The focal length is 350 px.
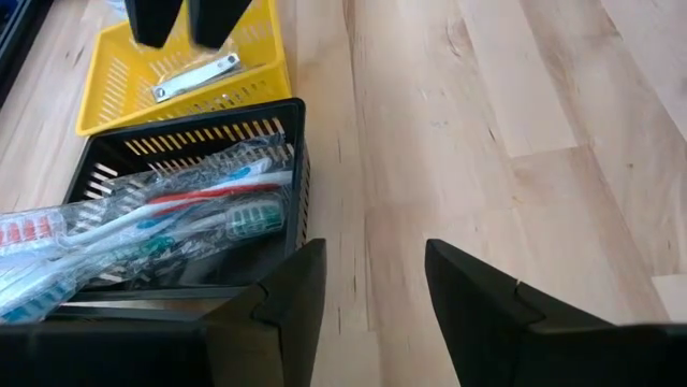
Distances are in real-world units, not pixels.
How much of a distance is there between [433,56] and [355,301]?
188 millimetres

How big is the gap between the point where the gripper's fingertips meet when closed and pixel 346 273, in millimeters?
101

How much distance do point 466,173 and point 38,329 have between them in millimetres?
212

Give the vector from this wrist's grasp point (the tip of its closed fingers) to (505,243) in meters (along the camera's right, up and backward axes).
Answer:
(0.078, -0.007, -0.084)

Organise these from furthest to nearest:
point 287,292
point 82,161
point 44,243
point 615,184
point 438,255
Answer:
point 82,161 > point 615,184 > point 44,243 > point 438,255 > point 287,292

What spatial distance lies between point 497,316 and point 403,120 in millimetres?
195

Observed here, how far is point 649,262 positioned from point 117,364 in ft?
0.735

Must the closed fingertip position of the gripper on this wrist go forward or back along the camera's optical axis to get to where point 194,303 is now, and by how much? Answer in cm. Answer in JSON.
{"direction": "forward", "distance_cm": 6.1}

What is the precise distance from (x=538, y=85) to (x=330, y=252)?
177 millimetres

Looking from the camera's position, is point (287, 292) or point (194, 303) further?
point (194, 303)

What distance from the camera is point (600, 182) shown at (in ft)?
0.640

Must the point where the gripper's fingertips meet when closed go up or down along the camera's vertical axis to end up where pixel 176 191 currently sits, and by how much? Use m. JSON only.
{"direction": "up", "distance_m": 0.022}

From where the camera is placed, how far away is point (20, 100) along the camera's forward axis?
372 mm

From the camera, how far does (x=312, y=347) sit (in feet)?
0.286

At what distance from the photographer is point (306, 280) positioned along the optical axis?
0.258ft

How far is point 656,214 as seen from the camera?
18.1 cm

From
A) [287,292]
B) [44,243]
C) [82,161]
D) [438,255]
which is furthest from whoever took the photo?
[82,161]

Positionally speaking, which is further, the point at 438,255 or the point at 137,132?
the point at 137,132

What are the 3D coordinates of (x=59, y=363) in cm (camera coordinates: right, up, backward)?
(-3.0, -1.7, -3.5)

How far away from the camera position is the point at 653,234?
17.8 centimetres

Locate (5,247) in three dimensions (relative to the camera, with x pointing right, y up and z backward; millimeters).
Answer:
(-156, -24, -158)

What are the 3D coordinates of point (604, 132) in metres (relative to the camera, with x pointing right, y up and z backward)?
(0.155, 0.038, -0.207)

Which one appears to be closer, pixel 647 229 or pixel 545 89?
pixel 647 229

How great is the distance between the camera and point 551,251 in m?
0.186

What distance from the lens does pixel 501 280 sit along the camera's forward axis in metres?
0.075

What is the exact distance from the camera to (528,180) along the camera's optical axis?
0.673ft

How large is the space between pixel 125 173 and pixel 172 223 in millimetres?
84
